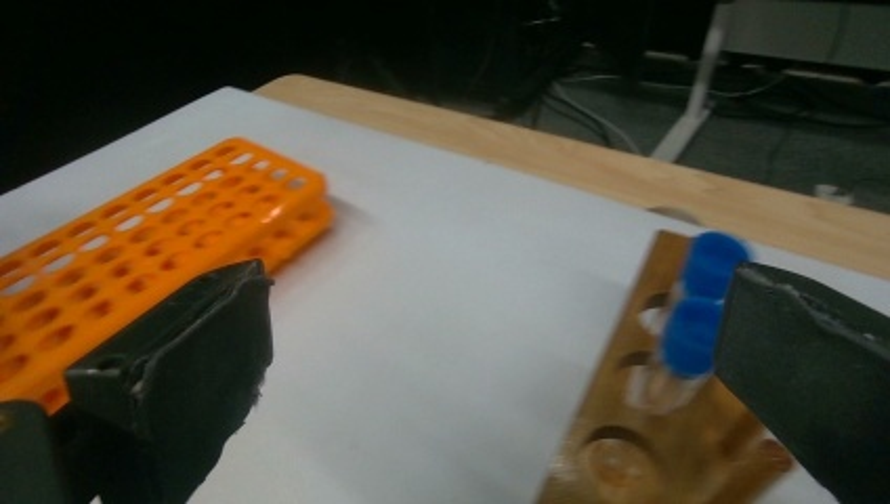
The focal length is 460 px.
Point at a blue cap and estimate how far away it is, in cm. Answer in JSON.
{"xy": [695, 316], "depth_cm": 11.4}
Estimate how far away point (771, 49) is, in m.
1.312
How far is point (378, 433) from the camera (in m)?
0.231
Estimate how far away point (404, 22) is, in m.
1.471
